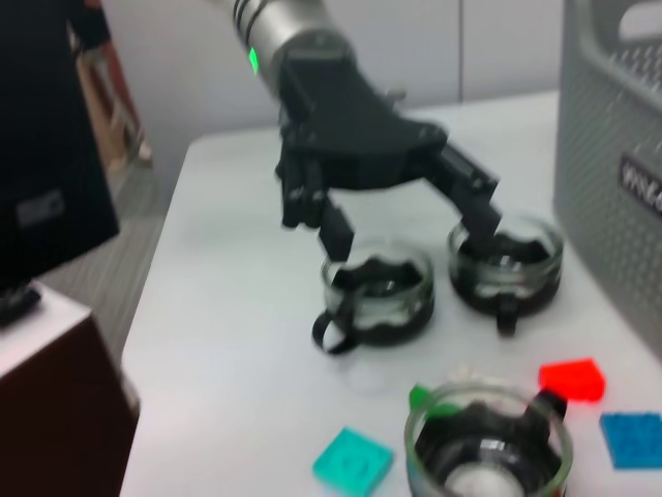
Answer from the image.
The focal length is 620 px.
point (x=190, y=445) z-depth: 0.36 m.
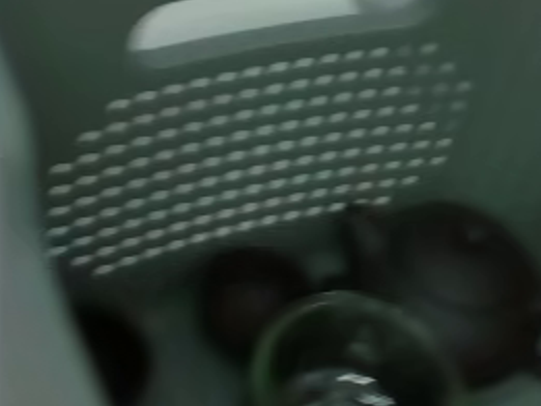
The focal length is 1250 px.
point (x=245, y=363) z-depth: 0.47 m.
